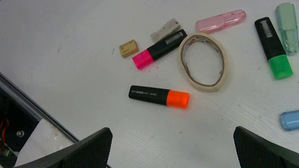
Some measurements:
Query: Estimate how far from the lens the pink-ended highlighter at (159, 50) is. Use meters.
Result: 0.365 m.
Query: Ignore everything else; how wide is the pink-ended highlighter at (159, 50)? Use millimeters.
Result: 25 mm.
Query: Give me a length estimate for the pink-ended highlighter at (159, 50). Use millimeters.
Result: 104 mm.
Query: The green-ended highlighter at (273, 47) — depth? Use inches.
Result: 12.4 in.
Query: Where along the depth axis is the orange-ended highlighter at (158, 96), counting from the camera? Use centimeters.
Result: 34.3 cm.
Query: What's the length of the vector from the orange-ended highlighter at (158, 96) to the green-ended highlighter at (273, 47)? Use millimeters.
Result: 192 mm.
